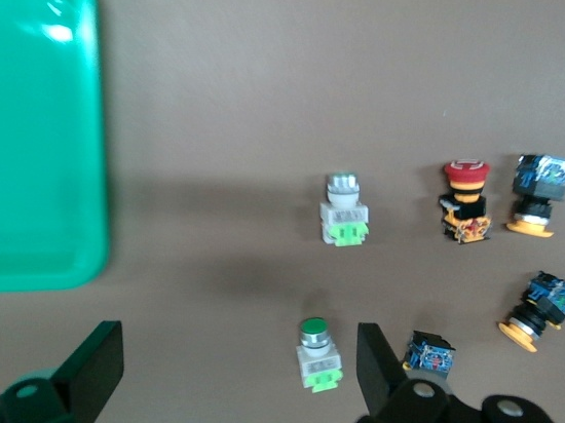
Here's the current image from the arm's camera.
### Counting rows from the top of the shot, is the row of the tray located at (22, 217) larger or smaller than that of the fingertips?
Smaller.

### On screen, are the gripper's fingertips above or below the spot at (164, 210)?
Below.

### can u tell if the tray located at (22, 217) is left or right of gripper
Left.

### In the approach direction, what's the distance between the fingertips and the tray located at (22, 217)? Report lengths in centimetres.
Approx. 17.8 cm.

